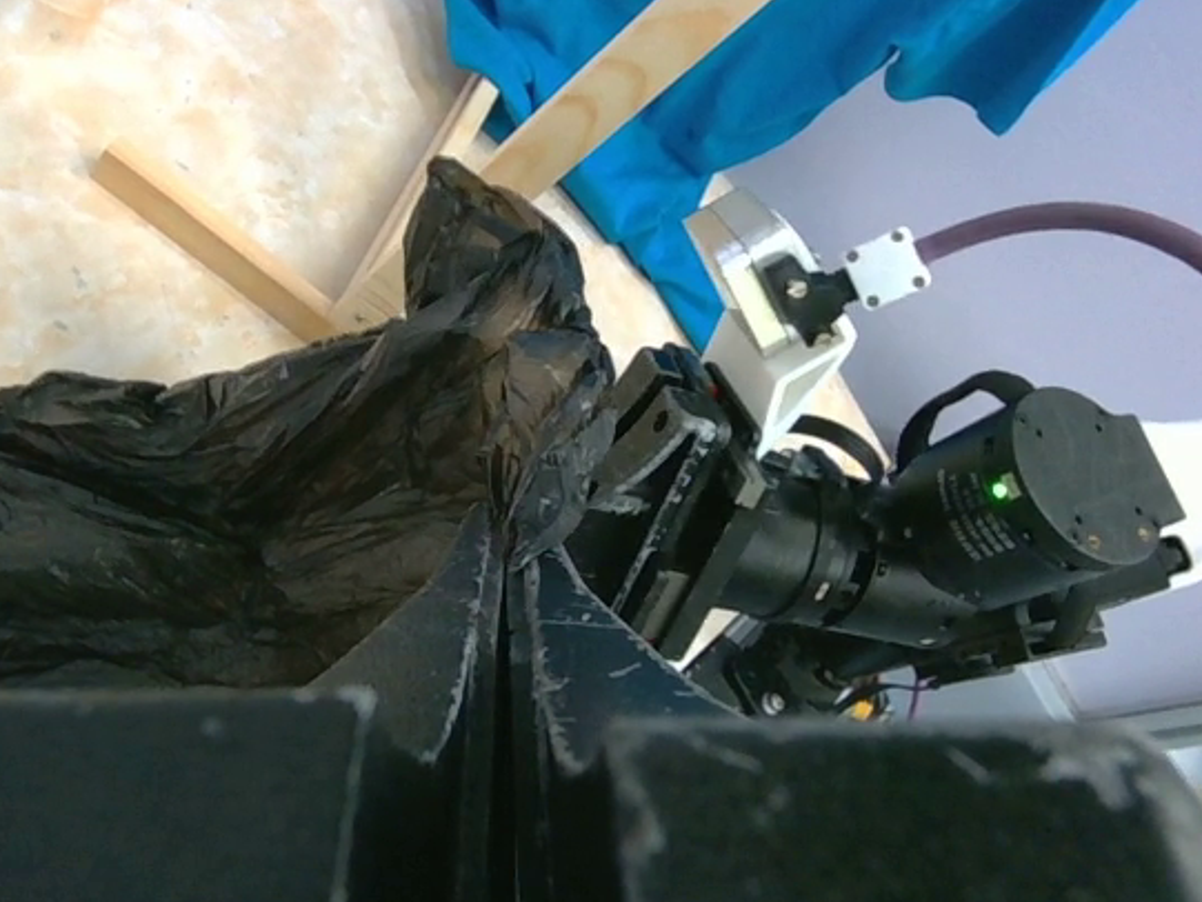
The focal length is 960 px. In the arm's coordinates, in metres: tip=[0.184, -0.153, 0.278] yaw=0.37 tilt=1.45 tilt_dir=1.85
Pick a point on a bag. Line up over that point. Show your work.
Bag: at (105, 500)
Where the gripper would land: (39, 769)
Error right in the image ~ -0.039 m (measured parallel to the ground, though from here the point appears right of the landing spot)
Error up in the image ~ 0.023 m
Image right, in the arm's axes = (cos(yaw), sin(yaw)) = (cos(0.37), sin(0.37)) = (0.932, 0.362)
Image up, in the arm's axes = (-sin(yaw), cos(yaw)) = (-0.362, 0.932)
Move = error right * image right + error up * image up = -0.039 * (0.932, 0.362) + 0.023 * (-0.362, 0.932) = (-0.045, 0.007) m
Goal = tip + move = (0.184, -0.153) + (-0.045, 0.007) = (0.139, -0.146) m
Distance to move = sqrt((-0.045)**2 + 0.007**2) = 0.046 m
Lined up already (within 0.02 m)? 0.046 >= 0.02, so no
